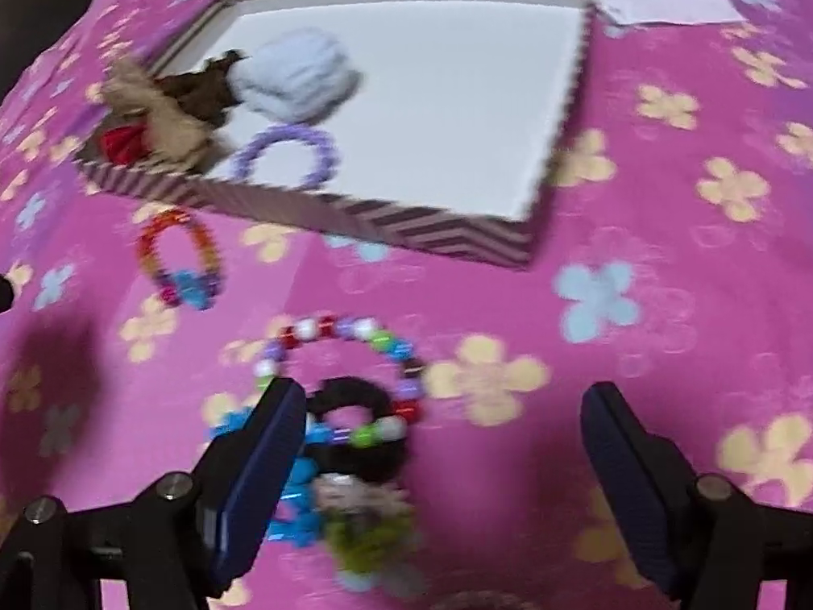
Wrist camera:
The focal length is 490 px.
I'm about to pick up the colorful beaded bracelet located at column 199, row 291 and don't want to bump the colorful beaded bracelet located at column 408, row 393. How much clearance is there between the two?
0.048 m

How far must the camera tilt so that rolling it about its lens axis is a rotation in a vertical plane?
59°

